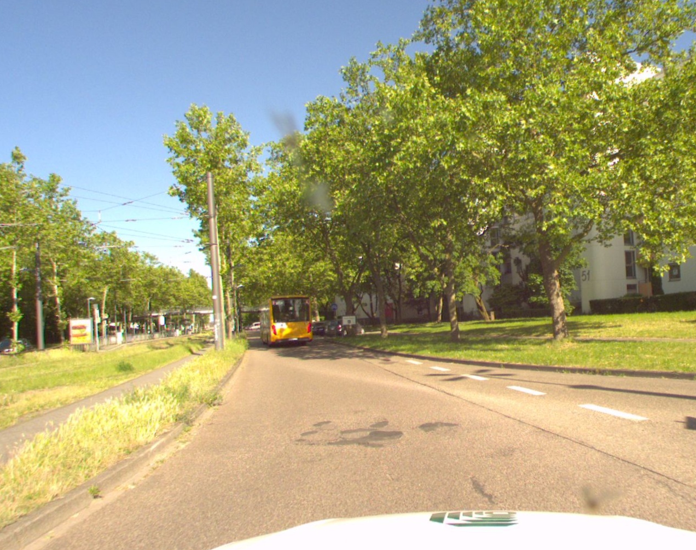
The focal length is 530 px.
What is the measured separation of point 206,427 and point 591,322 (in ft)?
82.4

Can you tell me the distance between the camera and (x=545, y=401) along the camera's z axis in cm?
832

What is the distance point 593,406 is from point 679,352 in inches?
304

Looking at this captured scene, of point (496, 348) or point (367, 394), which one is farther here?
point (496, 348)

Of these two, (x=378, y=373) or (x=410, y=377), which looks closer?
(x=410, y=377)

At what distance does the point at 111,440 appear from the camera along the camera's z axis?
272 inches

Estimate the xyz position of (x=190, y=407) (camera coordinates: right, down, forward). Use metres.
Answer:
(-2.33, 2.07, 8.89)

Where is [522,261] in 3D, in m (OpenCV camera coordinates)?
(19.37, -1.51, 55.98)

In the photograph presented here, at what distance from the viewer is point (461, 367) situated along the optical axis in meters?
15.1

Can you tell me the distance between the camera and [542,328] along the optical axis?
28.3 m

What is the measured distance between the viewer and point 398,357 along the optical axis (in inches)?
807

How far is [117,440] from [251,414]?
2.83m

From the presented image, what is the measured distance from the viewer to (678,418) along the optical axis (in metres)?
6.12

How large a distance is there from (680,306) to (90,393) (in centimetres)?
3177

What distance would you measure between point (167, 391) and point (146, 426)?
10.3 ft

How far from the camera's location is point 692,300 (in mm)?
29493

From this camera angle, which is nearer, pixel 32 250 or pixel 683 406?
pixel 683 406

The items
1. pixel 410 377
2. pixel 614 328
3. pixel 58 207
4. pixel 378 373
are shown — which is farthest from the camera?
pixel 58 207

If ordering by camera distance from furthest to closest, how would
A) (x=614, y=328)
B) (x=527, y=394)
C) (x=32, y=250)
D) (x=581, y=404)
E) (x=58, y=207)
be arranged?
(x=58, y=207) → (x=32, y=250) → (x=614, y=328) → (x=527, y=394) → (x=581, y=404)

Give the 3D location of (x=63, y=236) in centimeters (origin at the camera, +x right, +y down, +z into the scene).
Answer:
(-2080, -271, 4666)

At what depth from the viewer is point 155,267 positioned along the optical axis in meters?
70.8

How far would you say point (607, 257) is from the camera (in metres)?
39.2

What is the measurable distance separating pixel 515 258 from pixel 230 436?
46627 millimetres
